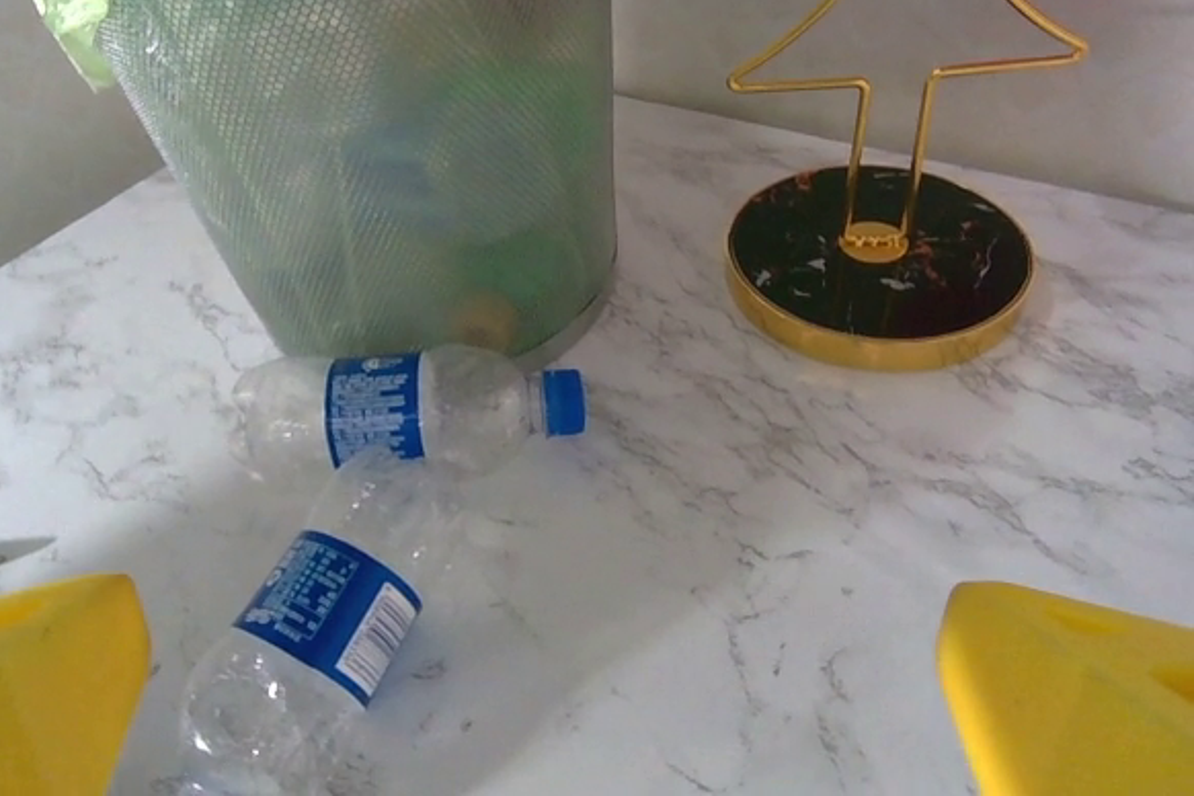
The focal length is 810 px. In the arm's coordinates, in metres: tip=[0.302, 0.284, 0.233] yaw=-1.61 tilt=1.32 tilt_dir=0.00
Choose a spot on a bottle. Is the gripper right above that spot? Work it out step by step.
Bottle: at (275, 698)
Where the gripper would land: below the image
Gap right in the image: about -0.112 m
Gap up in the image: about 0.073 m
Image right, in the arm's axes = (cos(yaw), sin(yaw)) = (cos(-1.61), sin(-1.61)) = (-0.039, -0.999)
Image up, in the arm's axes = (-sin(yaw), cos(yaw)) = (0.999, -0.039)
Move = gap right * image right + gap up * image up = -0.112 * (-0.039, -0.999) + 0.073 * (0.999, -0.039) = (0.077, 0.109) m
New position = tip + move = (0.302, 0.284) + (0.077, 0.109) = (0.379, 0.393) m
Length of the move = sqrt(0.077^2 + 0.109^2) = 0.133 m
Lined up (within 0.02 m)? 0.133 >= 0.02, so no
